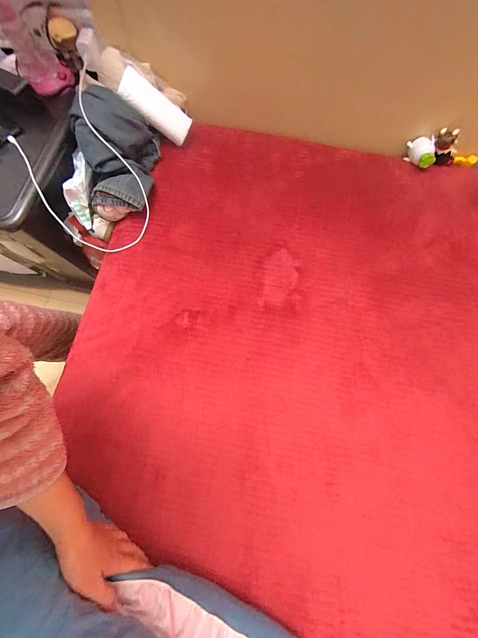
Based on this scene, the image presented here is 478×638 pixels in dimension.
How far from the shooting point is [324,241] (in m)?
0.620

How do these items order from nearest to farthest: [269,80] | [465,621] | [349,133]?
[465,621], [269,80], [349,133]

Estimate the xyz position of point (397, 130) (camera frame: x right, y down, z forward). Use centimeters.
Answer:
(57.3, -68.3, 85.6)

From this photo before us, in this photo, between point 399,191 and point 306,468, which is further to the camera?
point 399,191

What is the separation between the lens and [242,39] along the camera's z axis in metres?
0.472

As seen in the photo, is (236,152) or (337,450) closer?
(337,450)

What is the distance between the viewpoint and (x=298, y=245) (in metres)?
0.616

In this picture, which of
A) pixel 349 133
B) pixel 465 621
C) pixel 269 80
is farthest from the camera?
pixel 349 133

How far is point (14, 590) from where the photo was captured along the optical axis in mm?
276

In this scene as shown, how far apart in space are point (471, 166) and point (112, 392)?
1.150 meters

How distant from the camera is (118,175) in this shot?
0.565 m

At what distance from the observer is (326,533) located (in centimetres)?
47.2

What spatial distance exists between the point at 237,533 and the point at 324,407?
301mm

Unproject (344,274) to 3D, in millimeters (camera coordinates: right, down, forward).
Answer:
(265, -111, 595)

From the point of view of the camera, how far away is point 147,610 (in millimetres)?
335

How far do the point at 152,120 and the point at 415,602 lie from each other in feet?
3.872

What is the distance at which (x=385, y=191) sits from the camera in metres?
0.668

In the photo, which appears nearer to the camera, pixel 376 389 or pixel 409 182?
pixel 376 389

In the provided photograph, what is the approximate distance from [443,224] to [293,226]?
1.409ft

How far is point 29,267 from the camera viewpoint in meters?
0.906

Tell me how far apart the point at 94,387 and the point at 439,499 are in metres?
0.769

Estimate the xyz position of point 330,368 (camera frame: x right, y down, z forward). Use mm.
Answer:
(210, 114, 542)

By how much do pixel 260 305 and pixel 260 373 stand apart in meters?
0.161
